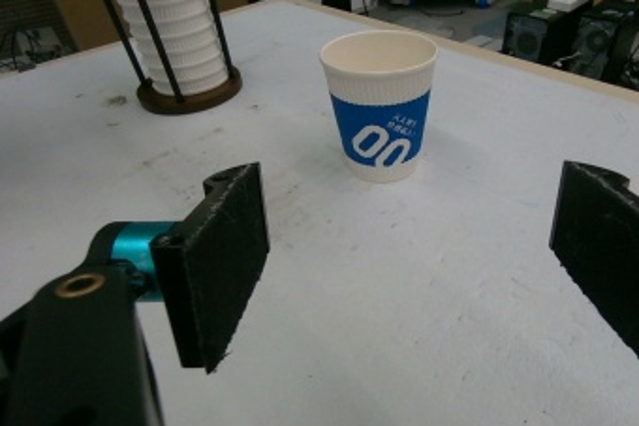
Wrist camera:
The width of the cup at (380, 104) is 64 millimetres.
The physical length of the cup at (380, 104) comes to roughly 111 millimetres.
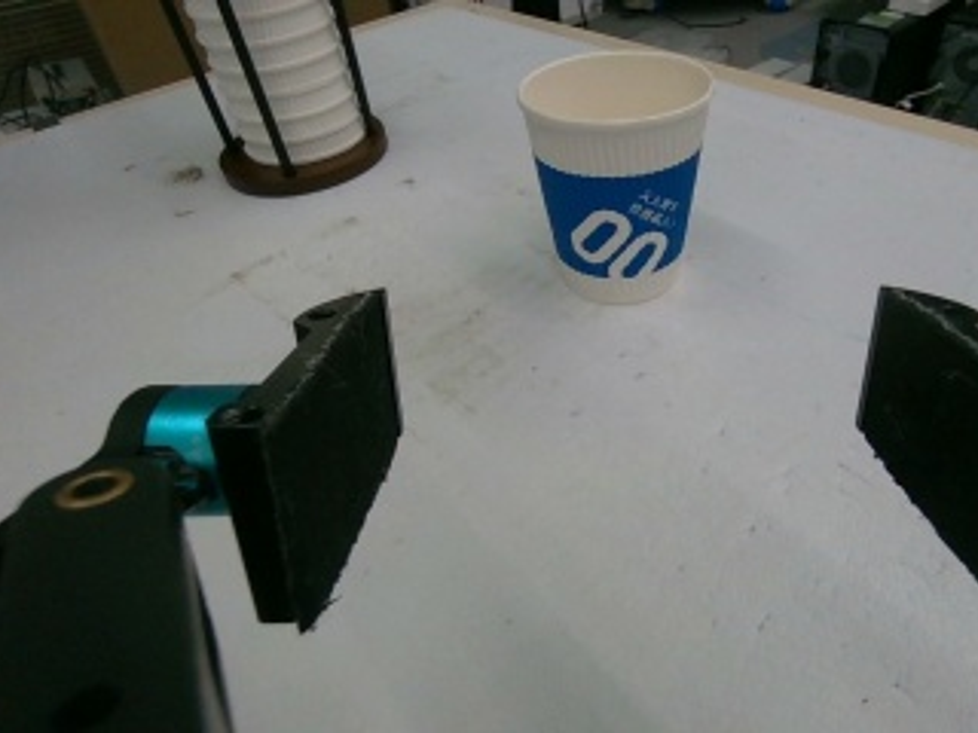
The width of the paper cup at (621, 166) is 64 millimetres.
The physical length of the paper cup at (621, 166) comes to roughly 109 millimetres.
